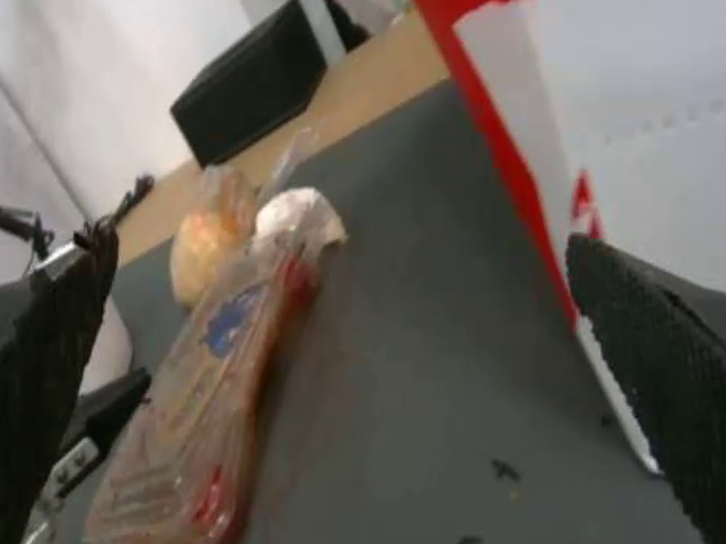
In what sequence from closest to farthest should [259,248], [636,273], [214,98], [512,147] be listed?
[636,273] < [512,147] < [259,248] < [214,98]

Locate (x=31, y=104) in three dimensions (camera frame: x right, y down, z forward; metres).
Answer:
(-0.666, -0.252, 1.004)

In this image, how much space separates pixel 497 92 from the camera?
7.21 inches

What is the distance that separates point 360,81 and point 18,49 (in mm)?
721

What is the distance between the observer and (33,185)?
1048 millimetres

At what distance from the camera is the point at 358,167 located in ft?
1.67

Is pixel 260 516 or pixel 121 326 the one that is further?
pixel 121 326

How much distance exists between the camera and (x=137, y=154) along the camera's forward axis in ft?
3.28

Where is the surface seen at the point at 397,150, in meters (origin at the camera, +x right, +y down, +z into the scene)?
(0.029, -0.081, 0.487)

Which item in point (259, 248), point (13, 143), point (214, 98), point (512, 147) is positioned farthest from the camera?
point (13, 143)

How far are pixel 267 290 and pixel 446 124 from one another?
198mm

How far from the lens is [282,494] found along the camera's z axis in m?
0.29

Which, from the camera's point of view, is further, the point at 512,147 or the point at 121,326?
the point at 121,326

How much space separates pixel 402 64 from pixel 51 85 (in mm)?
734

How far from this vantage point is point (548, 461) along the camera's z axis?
23.5cm

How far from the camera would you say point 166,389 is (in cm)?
35.0

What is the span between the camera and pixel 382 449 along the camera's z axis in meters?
0.28

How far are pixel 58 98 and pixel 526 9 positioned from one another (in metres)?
1.06

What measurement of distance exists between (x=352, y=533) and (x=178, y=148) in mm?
834

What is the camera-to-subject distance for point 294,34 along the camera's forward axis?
76.4 cm

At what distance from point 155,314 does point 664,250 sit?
19.24 inches

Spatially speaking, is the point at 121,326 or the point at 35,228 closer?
the point at 121,326

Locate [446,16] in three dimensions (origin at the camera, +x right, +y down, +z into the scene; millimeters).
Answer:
(28, -66, 188)
